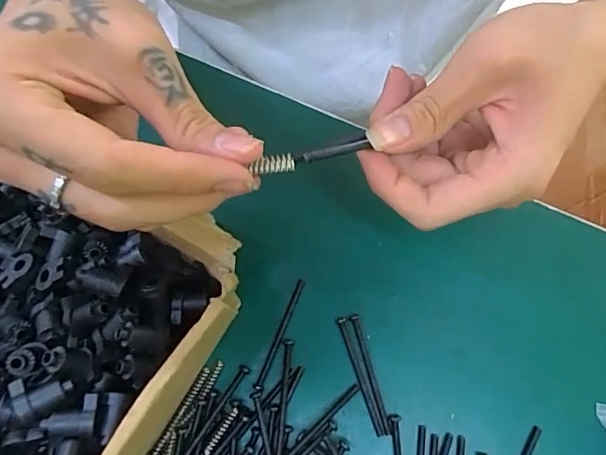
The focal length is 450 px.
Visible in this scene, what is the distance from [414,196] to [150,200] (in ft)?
0.332

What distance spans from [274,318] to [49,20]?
166mm

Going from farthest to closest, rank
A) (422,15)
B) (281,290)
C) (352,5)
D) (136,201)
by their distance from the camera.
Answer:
(352,5), (422,15), (281,290), (136,201)

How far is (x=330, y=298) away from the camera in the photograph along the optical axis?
0.250m

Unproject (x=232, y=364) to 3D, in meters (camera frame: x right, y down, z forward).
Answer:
(-0.036, 0.074, 0.245)

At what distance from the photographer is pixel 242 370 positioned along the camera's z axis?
243 mm

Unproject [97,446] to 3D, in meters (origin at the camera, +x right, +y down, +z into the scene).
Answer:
(-0.081, 0.088, 0.187)

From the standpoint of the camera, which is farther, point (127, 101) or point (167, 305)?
point (167, 305)

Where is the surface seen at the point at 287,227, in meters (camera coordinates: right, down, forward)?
(-0.007, 0.000, 0.259)

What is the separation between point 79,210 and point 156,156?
0.036 metres

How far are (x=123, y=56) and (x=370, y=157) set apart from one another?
9.8cm

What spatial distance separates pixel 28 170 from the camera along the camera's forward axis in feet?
0.519

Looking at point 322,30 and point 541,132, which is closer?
point 541,132

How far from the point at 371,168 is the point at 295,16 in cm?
22.0

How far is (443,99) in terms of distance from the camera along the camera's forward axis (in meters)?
0.178

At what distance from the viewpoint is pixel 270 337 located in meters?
0.248

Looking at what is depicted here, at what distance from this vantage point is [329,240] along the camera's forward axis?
0.258 metres

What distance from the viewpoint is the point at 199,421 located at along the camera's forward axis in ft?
0.752

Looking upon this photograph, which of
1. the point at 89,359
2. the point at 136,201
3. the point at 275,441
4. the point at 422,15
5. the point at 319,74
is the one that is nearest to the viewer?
the point at 136,201

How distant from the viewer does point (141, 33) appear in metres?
0.161

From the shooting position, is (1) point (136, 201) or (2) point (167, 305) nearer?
(1) point (136, 201)

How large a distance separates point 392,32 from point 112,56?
0.721ft

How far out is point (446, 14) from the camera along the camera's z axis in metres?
0.277
